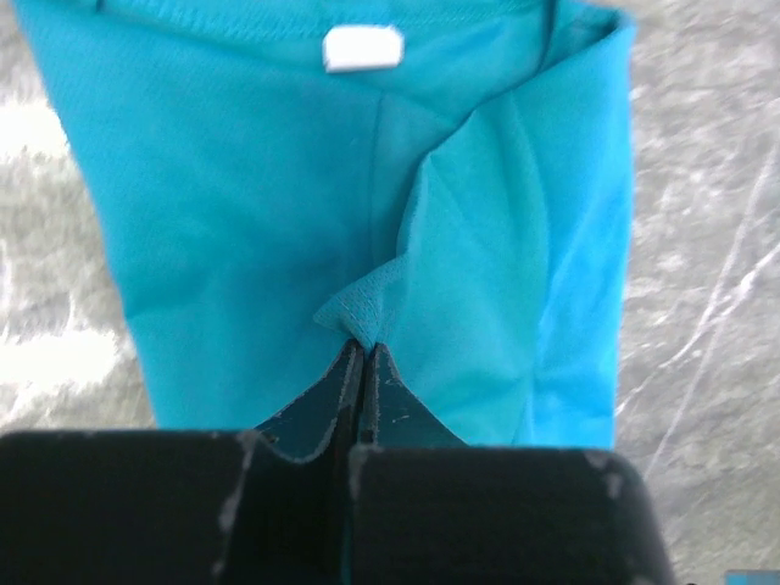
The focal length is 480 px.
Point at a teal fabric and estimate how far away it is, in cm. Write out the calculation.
Location: (432, 206)
Opposite edges: (100, 219), (628, 223)
Apparent size = √((628 − 100)² + (223 − 219)²) = 528 px
True size ≈ 21.1 cm
Depth = focal length × true size / apparent size = 480 × 21.1 / 528 = 19.2 cm
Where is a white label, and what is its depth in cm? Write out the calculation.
Location: (350, 48)
Opposite edges: (323, 49), (402, 49)
Apparent size = 402 − 323 = 79 px
True size ≈ 2.9 cm
Depth = focal length × true size / apparent size = 480 × 2.9 / 79 = 17.6 cm
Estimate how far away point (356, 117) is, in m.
0.177
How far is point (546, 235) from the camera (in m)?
0.202
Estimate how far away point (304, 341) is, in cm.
18.9
